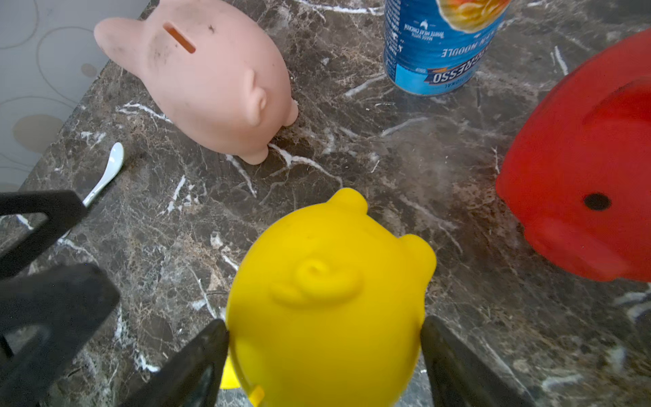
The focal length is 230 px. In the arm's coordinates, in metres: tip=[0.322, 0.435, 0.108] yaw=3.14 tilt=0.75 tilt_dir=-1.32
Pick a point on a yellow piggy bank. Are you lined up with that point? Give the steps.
Yellow piggy bank: at (326, 307)
Spot straight below the gripper: (325, 332)
Offset right in the image ≈ 0.004 m
Offset up in the image ≈ 0.011 m
Image right, in the arm's axes = (cos(yaw), sin(yaw)) = (cos(3.14), sin(3.14)) = (-1.000, 0.002)
Image up, in the arm's axes = (-sin(yaw), cos(yaw)) = (-0.002, -1.000)
Move = offset right · image right + offset up · image up = 0.004 · (-1.000, 0.002) + 0.011 · (-0.002, -1.000) = (-0.004, -0.011) m
Goal = tip + move = (0.322, 0.435) + (-0.004, -0.011) = (0.318, 0.424) m
Length of the move = √((-0.004)² + (-0.011)²) = 0.012 m
Lined up (within 0.02 m)? 0.012 < 0.02, so yes
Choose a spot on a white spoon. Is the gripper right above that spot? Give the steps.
White spoon: at (116, 157)
Spot straight below the gripper: (325, 332)
Offset right in the image ≈ -0.263 m
Offset up in the image ≈ 0.135 m
Image right, in the arm's axes = (cos(yaw), sin(yaw)) = (cos(3.14), sin(3.14)) = (-1.000, 0.002)
Image up, in the arm's axes = (-sin(yaw), cos(yaw)) = (-0.002, -1.000)
Move = offset right · image right + offset up · image up = -0.263 · (-1.000, 0.002) + 0.135 · (-0.002, -1.000) = (0.263, -0.136) m
Goal = tip + move = (0.322, 0.435) + (0.263, -0.136) = (0.585, 0.299) m
Length of the move = √(0.263² + (-0.136)²) = 0.296 m
Lined up (within 0.02 m)? 0.296 ≥ 0.02, so no
